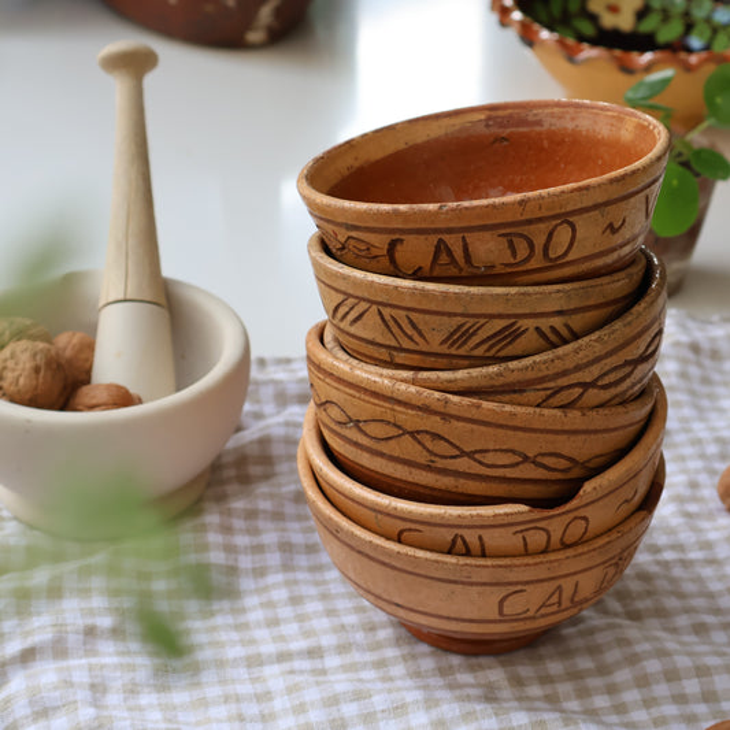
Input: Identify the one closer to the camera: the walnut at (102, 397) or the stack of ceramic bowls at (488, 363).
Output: The stack of ceramic bowls.
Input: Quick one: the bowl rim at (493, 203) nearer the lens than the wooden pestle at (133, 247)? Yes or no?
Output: Yes.
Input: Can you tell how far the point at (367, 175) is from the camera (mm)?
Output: About 606 mm.
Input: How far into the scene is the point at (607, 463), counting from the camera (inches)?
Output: About 22 in.
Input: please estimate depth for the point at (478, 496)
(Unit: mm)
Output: About 549 mm.
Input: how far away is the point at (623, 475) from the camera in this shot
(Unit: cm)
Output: About 55 cm.
